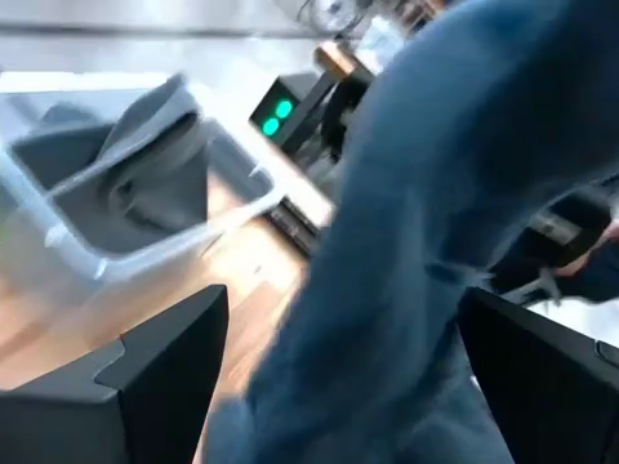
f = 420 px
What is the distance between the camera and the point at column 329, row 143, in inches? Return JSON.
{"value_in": 11.6}
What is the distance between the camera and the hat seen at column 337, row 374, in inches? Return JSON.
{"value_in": 3.5}
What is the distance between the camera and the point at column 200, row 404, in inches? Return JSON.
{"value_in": 3.4}
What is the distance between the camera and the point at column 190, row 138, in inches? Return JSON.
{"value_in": 17.1}
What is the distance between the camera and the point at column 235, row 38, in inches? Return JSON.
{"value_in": 134.4}
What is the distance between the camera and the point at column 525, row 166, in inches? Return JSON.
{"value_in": 3.4}
